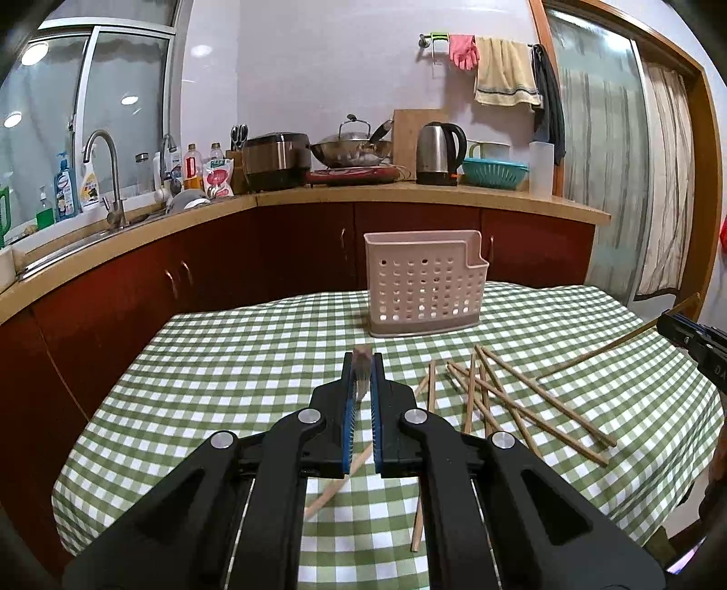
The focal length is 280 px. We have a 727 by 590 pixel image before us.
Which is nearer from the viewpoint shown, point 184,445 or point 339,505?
point 339,505

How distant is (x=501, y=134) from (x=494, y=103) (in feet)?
0.503

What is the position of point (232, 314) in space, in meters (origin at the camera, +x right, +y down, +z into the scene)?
(-0.247, 0.040, 0.487)

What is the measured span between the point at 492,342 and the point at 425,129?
0.777 metres

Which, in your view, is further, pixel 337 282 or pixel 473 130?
pixel 473 130

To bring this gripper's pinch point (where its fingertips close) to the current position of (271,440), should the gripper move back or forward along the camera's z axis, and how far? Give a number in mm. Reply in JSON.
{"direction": "back", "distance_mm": 69}

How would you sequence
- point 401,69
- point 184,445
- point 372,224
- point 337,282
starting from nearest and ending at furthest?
point 184,445
point 372,224
point 337,282
point 401,69

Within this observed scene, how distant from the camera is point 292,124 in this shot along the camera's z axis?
125.9cm

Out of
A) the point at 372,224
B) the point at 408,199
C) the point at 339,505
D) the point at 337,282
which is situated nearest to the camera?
the point at 339,505

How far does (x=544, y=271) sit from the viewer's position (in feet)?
2.275

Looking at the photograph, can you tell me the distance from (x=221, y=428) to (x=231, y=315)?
27.5 centimetres

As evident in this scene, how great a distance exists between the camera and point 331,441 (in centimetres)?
6.8

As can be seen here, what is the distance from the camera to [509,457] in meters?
0.053

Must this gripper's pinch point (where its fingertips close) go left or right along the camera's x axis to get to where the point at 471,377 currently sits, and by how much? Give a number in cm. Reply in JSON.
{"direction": "right", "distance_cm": 12.3}

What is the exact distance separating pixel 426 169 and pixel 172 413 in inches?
37.11

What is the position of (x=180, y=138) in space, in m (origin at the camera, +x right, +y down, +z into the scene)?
(-0.901, -0.761, 0.997)

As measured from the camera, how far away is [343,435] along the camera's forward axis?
0.070 meters

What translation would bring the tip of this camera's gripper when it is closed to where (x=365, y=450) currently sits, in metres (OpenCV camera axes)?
(0.001, 0.114, 0.104)

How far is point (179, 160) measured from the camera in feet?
3.084

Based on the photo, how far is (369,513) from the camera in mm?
175

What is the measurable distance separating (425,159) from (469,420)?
85.6 centimetres

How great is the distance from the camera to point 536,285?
0.717 meters

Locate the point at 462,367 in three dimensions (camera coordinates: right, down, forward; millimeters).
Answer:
(121, 92, 322)

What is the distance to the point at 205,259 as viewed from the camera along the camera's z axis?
0.691 metres

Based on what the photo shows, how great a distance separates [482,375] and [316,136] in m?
1.359

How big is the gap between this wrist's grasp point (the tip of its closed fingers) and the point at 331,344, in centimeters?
28.1
